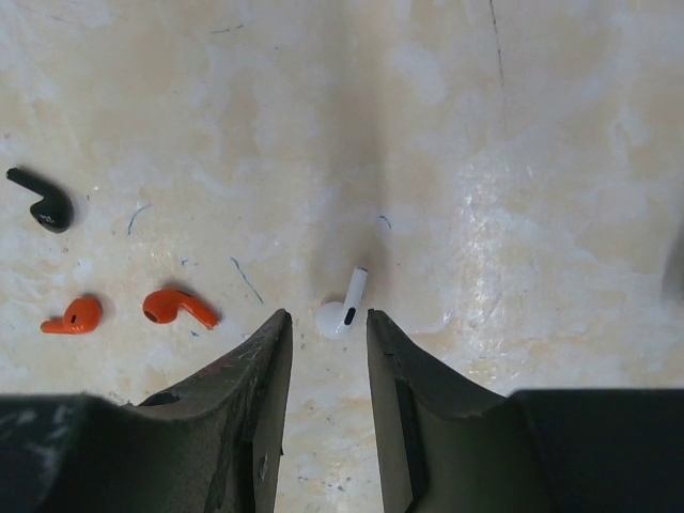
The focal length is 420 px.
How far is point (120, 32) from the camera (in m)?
0.159
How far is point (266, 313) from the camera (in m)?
0.189
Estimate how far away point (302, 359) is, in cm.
19.4
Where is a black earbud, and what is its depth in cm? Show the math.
Pixel: (53, 211)
Opposite edges: (13, 169), (69, 225)
Size in pixels = √((69 - 13)² + (225 - 169)²) = 79 px
Actual size ≈ 3.2 cm
Distance from the camera = focal length × actual size / size in pixels = 420 × 3.2 / 79 = 17.0 cm
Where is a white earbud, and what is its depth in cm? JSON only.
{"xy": [336, 315], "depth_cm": 18.6}
